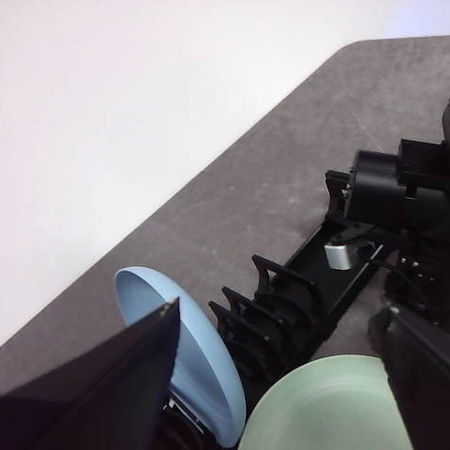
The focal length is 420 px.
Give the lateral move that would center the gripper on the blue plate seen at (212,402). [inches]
2.7 inches left
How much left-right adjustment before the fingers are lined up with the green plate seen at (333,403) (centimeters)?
5.6 centimeters right
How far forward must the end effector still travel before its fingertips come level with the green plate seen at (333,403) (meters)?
0.234 meters
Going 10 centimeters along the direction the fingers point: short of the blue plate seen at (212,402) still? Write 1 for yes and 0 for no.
1
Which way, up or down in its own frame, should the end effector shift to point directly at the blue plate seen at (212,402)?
down
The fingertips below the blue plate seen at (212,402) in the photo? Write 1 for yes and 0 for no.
0
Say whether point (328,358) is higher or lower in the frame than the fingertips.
lower
